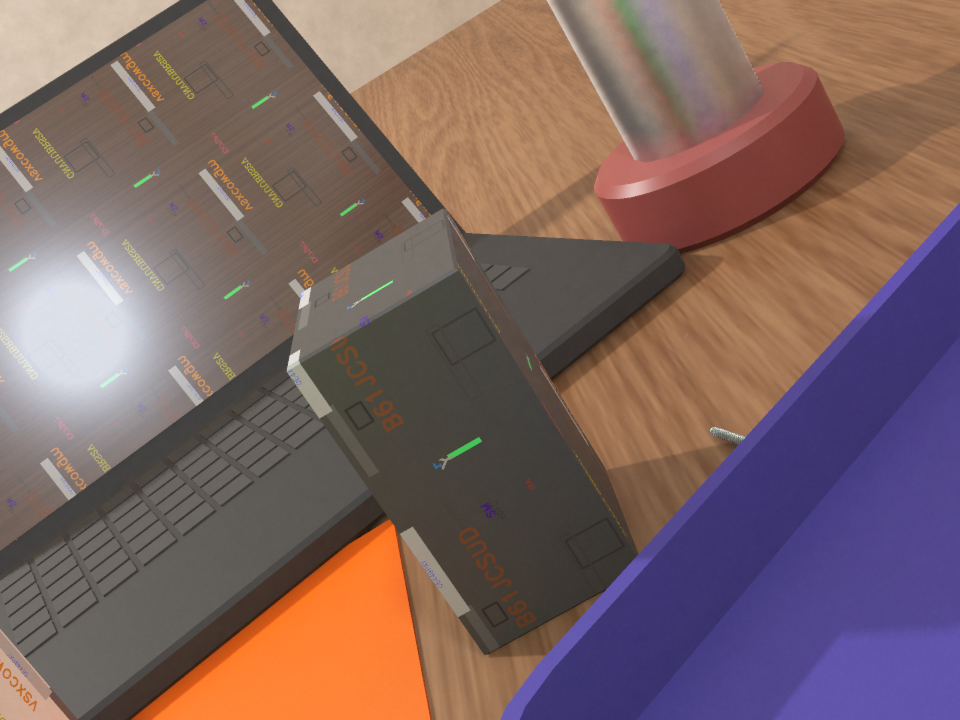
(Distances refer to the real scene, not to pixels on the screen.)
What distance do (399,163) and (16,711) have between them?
1.278ft

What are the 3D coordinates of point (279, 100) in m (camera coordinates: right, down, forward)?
(-0.107, -0.138, 0.696)

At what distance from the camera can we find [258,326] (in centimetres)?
66.4

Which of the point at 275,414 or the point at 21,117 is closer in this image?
the point at 275,414

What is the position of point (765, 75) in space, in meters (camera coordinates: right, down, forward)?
(0.122, -0.121, 0.556)

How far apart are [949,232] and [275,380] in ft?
1.208

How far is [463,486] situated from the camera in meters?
0.338

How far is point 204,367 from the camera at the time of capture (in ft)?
2.147

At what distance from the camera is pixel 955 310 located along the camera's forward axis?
358 mm

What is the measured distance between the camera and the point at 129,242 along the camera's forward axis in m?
0.664

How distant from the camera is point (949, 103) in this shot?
51.6cm

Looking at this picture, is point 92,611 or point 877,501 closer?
point 877,501

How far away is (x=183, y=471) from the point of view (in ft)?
1.956

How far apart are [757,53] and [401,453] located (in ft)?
1.571

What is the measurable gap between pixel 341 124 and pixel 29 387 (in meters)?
0.211

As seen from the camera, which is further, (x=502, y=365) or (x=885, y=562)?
(x=502, y=365)

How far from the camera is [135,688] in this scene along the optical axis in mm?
436

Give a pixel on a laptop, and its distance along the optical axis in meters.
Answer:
(190, 334), 0.657 meters
